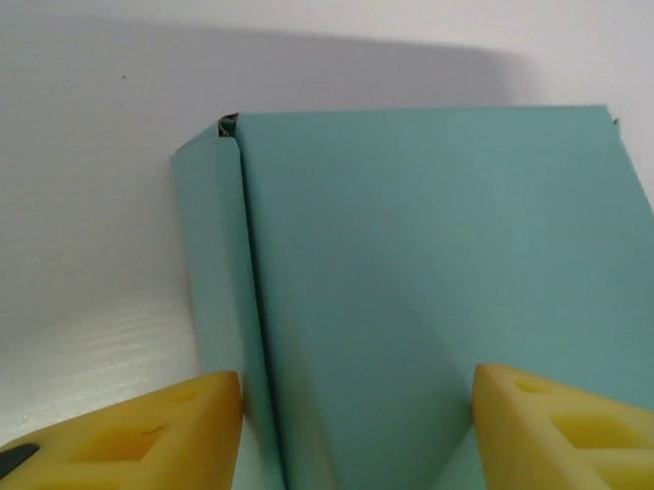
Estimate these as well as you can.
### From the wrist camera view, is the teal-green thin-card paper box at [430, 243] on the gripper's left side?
no

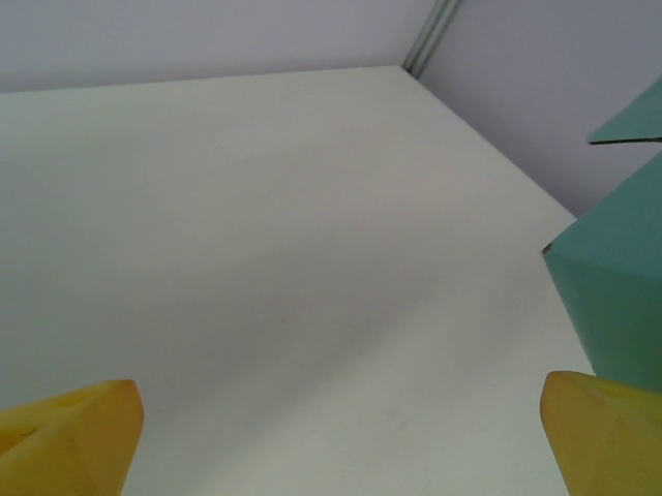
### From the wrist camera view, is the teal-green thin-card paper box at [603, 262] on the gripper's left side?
no

